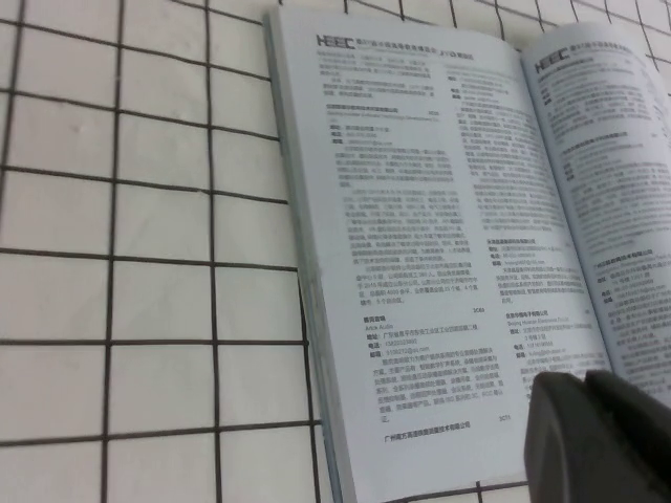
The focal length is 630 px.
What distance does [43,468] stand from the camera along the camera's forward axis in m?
0.252

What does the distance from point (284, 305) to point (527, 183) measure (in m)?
0.216

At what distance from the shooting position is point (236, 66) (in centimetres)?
37.2

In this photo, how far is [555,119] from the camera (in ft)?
1.551

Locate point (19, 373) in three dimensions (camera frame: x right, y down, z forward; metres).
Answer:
(-0.131, 0.049, 0.261)

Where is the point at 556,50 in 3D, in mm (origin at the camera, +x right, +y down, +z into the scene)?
(167, -156, 484)

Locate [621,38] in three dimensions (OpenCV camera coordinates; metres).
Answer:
(0.222, -0.169, 0.495)

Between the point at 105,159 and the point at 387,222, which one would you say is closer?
the point at 105,159

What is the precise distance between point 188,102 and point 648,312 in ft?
1.050

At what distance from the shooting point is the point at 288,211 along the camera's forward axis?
35.0 cm

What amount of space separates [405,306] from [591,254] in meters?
0.165

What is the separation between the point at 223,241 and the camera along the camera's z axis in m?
0.325

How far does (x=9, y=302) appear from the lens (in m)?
0.269

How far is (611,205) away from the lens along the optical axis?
44.8 cm

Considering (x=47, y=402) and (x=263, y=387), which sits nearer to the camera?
(x=47, y=402)

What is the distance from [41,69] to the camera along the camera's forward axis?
12.46 inches

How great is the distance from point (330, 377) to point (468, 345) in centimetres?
9.4

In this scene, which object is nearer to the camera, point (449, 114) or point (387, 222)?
point (387, 222)

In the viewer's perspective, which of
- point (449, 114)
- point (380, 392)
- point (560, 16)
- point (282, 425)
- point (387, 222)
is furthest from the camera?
point (560, 16)

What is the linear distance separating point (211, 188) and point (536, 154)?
0.252 m

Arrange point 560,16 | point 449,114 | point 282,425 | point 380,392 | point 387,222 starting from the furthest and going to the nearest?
point 560,16 → point 449,114 → point 387,222 → point 380,392 → point 282,425

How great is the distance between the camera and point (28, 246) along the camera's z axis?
281 millimetres

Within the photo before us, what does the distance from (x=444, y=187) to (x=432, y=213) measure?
2.4cm
